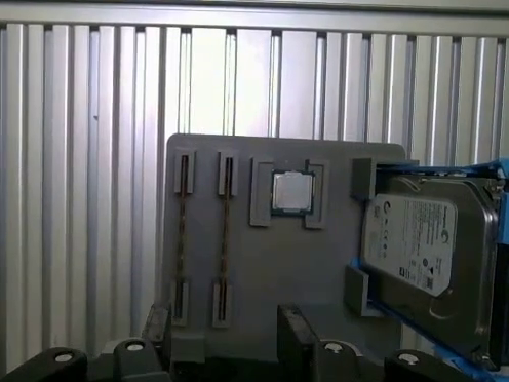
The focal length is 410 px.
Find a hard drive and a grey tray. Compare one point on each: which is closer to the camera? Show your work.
Hard drive: at (426, 247), depth ≈ 25.6 cm
Grey tray: at (328, 247), depth ≈ 35.0 cm
Comparison: 25.6 < 35.0
Answer: hard drive
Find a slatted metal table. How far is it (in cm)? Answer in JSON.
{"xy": [52, 196], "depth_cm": 35.4}
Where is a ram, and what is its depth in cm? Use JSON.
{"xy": [225, 236], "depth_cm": 34.6}
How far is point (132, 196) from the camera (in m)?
0.35
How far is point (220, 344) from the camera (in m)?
0.35
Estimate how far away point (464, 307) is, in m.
0.22
